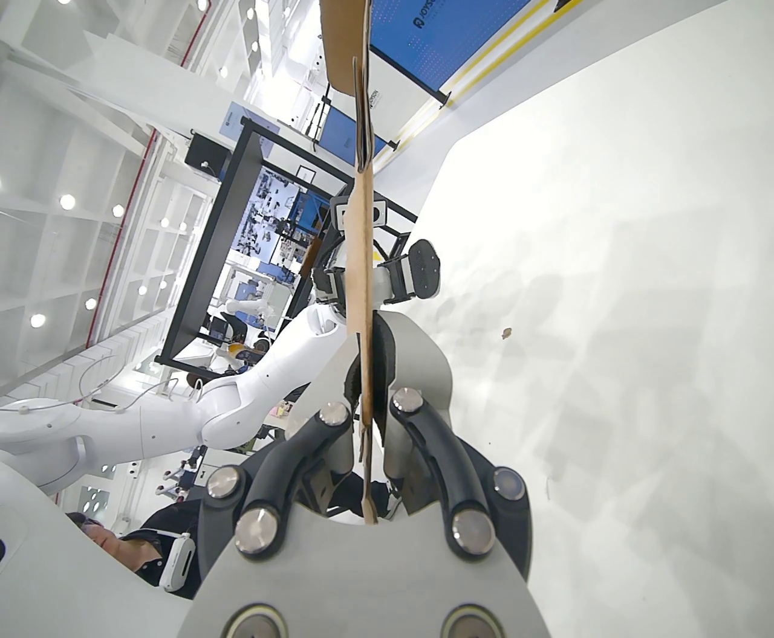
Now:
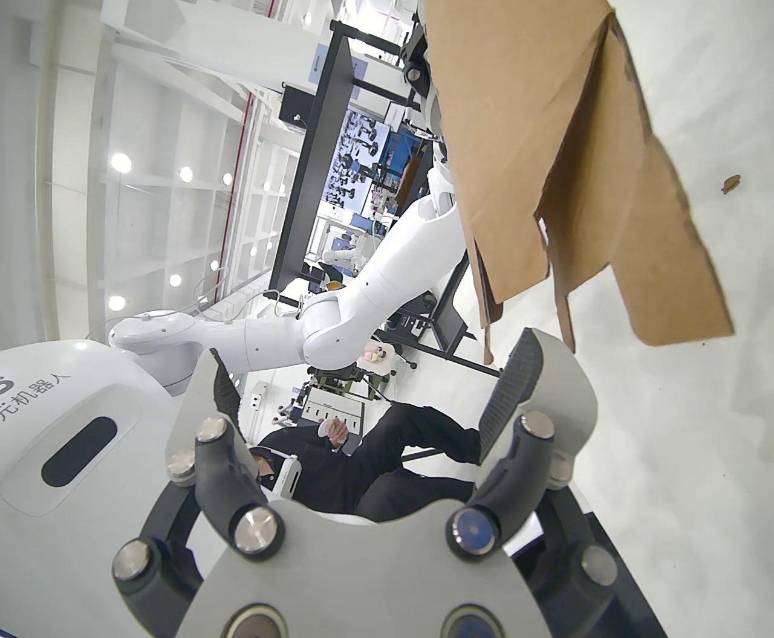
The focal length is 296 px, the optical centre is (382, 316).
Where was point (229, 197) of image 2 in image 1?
[118, 230]
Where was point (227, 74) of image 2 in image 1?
[132, 108]
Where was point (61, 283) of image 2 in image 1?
out of view
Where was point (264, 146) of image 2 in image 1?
[165, 182]
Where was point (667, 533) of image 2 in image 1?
hidden
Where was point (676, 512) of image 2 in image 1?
hidden
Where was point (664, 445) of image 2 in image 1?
hidden
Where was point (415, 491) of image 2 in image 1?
hidden
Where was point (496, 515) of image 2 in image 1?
on the gripper
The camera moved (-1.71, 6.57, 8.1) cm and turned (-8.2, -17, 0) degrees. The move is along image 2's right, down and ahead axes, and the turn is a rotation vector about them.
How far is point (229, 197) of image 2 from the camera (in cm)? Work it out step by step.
Match in image 1: (118, 230)
Lens distortion: too large to triangulate
Depth by eye ~ 495.4 cm
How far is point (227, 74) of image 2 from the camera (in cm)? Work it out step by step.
Match in image 1: (132, 108)
Lens distortion: too large to triangulate
Depth by eye ~ 296.6 cm
